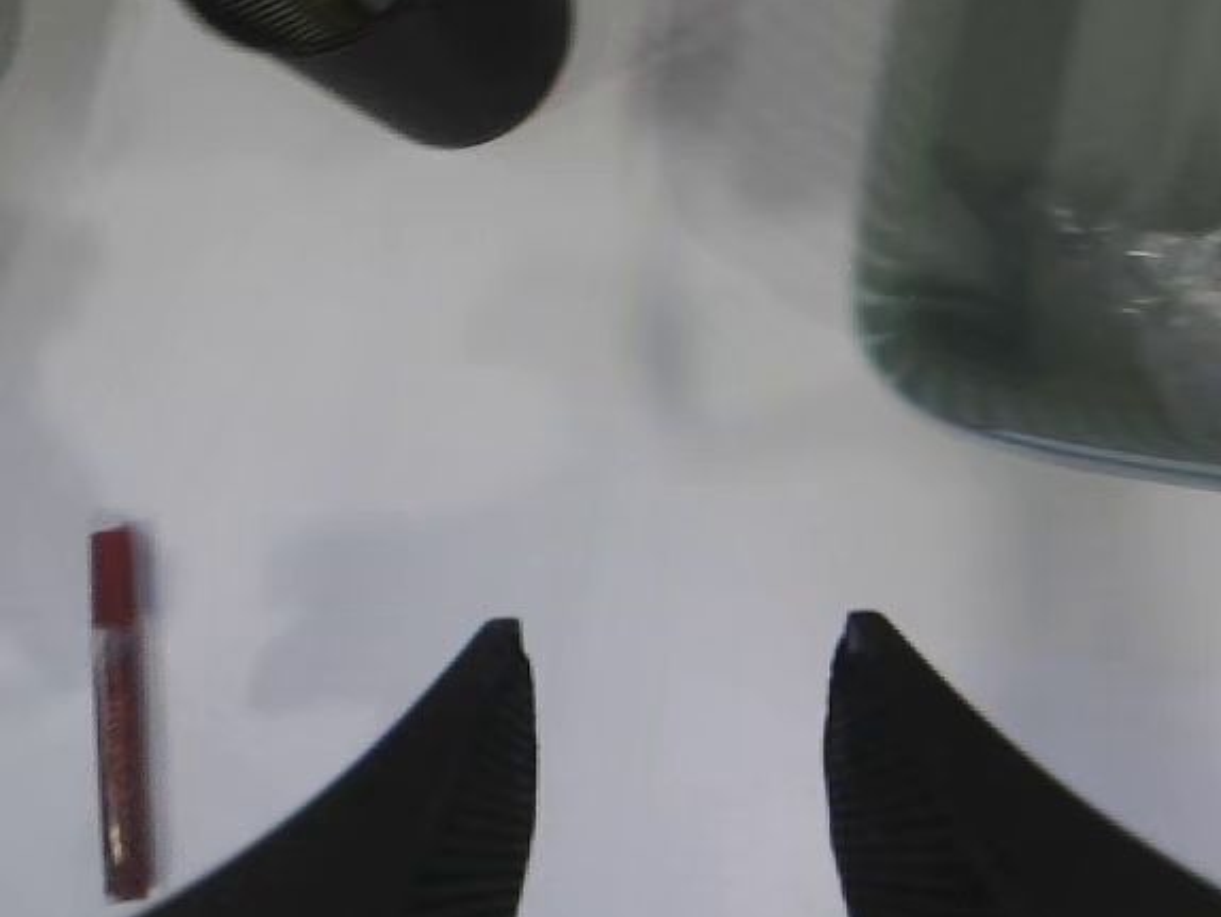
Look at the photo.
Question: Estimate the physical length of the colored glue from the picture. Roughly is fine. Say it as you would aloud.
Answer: Thirteen centimetres

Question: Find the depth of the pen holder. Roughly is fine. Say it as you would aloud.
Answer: Twenty-seven centimetres

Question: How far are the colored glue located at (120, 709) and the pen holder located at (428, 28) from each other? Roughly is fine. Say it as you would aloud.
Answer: Twenty-six centimetres

